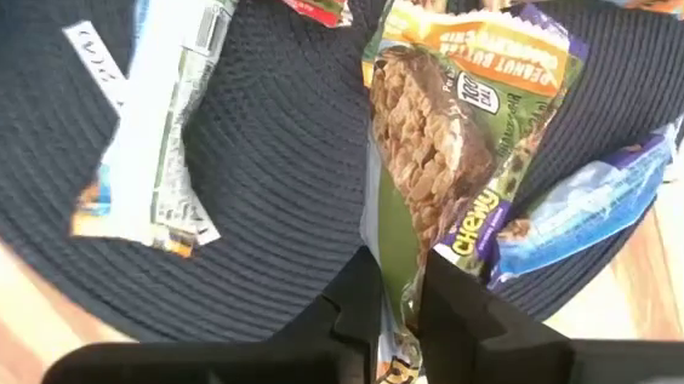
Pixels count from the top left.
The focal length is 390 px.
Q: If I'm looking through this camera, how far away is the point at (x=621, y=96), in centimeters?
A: 20.9
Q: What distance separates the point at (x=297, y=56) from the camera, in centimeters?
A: 17.0
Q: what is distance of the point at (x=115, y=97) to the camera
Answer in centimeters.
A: 15.6
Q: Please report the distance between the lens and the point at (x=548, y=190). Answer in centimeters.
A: 19.9
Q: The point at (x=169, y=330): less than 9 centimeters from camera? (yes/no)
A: No.
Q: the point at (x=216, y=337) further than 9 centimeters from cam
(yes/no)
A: Yes.
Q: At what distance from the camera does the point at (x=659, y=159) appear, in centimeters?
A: 19.7
